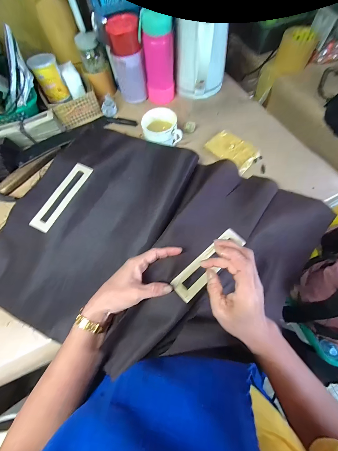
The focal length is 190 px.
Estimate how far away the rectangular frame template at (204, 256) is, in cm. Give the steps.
Endpoints: (177, 294), (238, 234)
Actual size ≈ 15.3 cm
Apparent size = √((238 - 177)² + (294 - 234)²) = 86 px
Distance = focal length × actual size / apparent size = 190 × 15.3 / 86 = 33.8 cm
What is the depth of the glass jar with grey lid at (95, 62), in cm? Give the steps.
Endpoints: (79, 32), (103, 98)
Actual size ≈ 20.3 cm
Apparent size = √((103 - 79)² + (98 - 32)²) = 70 px
Distance = focal length × actual size / apparent size = 190 × 20.3 / 70 = 55.1 cm
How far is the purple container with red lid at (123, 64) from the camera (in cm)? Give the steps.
Endpoints: (120, 13), (131, 103)
Actual size ≈ 24.8 cm
Apparent size = √((131 - 120)² + (103 - 13)²) = 91 px
Distance = focal length × actual size / apparent size = 190 × 24.8 / 91 = 51.8 cm
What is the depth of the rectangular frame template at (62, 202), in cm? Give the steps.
Endpoints: (85, 165), (36, 230)
Actual size ≈ 16.6 cm
Apparent size = √((85 - 36)² + (230 - 165)²) = 81 px
Distance = focal length × actual size / apparent size = 190 × 16.6 / 81 = 38.9 cm
